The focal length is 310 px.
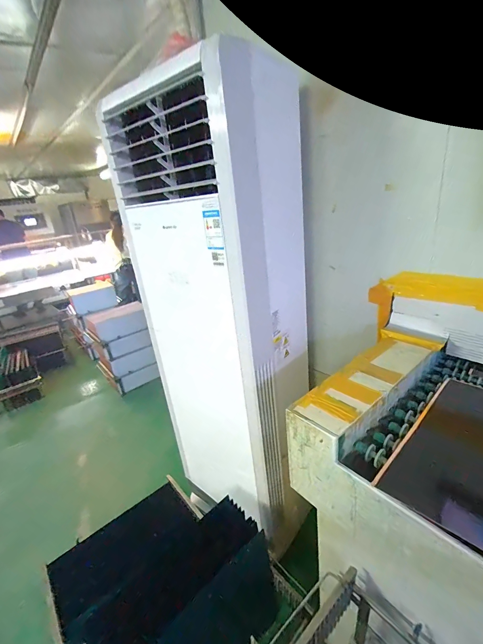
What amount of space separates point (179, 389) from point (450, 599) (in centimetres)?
123.1

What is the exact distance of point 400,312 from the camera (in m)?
1.044

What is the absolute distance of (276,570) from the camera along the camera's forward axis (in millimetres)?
1176

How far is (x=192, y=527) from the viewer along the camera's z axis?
1191 mm

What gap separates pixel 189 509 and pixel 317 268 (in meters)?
1.117

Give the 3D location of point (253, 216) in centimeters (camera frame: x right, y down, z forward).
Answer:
(3.5, -29.6, 85.6)

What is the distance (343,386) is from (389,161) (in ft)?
2.228

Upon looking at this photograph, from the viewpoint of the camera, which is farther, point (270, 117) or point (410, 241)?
point (410, 241)

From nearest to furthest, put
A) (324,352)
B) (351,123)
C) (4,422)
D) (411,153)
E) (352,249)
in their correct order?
(411,153), (351,123), (352,249), (324,352), (4,422)

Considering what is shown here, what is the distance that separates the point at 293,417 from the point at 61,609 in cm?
115.4

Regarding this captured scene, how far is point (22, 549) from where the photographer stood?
155.0 centimetres

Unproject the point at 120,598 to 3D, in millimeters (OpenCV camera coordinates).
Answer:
(-426, 975, 1076)

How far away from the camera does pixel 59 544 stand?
5.106 ft

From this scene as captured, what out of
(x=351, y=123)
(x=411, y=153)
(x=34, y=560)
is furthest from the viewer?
(x=34, y=560)

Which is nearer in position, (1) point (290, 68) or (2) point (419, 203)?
(1) point (290, 68)

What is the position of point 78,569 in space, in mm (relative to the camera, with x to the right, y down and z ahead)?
(-631, 958, 1185)

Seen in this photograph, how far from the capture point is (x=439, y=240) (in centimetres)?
89.6

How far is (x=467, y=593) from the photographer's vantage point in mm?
585

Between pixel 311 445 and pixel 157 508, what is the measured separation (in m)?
0.949

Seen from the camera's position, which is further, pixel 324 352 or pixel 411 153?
pixel 324 352

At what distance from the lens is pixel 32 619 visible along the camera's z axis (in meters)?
1.270

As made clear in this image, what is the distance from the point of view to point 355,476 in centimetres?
63.7

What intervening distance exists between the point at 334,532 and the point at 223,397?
928 millimetres
